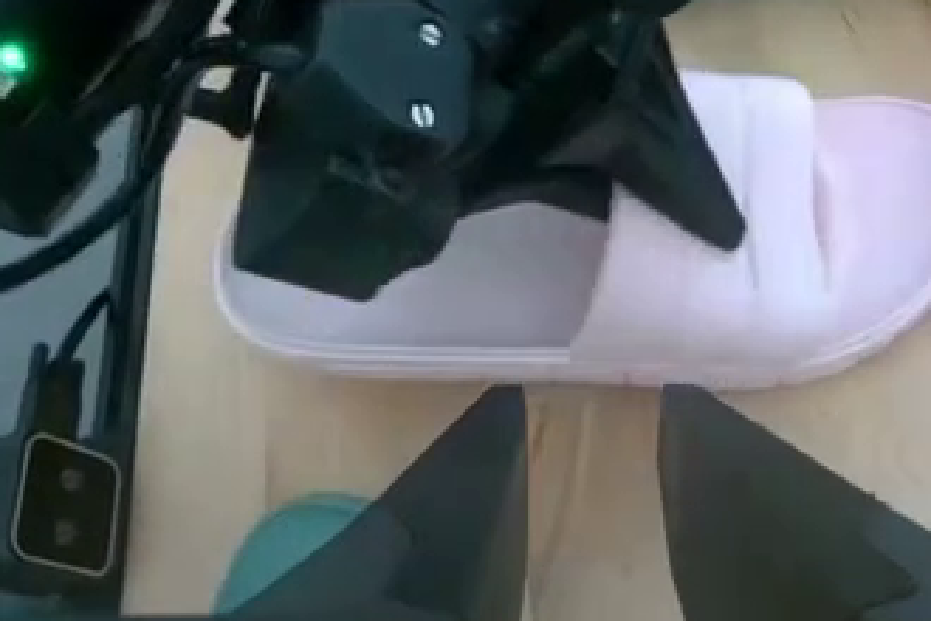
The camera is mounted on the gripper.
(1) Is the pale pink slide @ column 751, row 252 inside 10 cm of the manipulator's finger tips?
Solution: Nope.
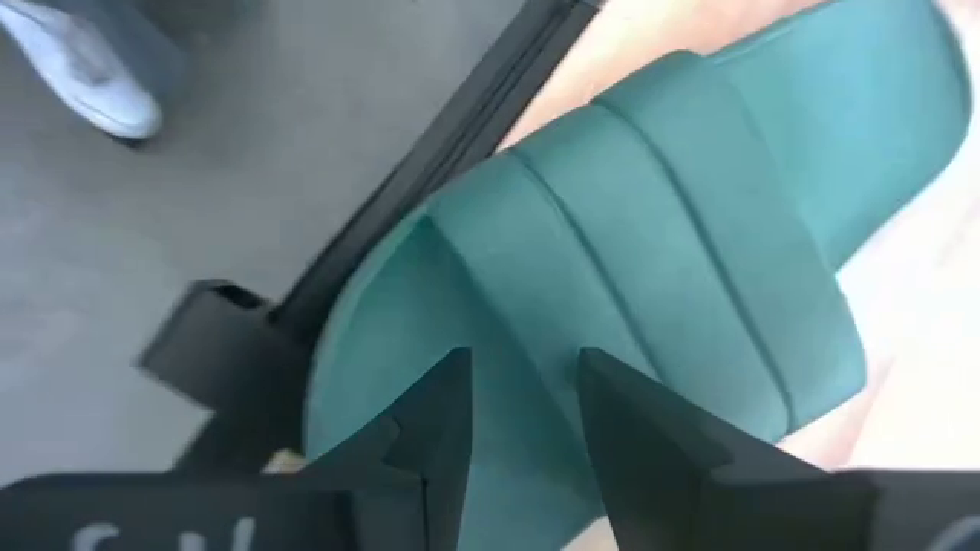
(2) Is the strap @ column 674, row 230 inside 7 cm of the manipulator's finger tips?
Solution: Yep.
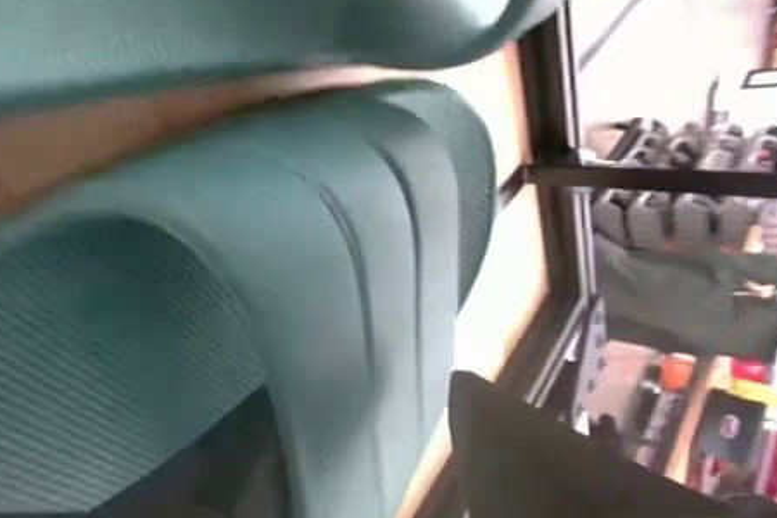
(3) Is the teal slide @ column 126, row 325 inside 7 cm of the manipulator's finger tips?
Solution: Yep.
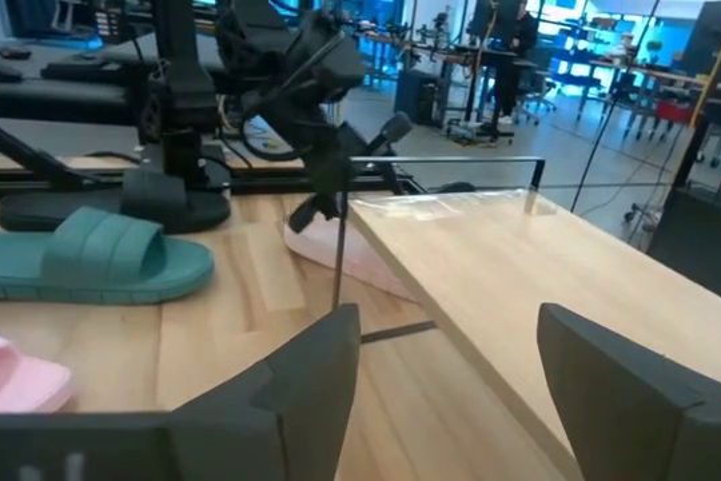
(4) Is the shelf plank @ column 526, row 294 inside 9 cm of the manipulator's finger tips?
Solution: Nope.
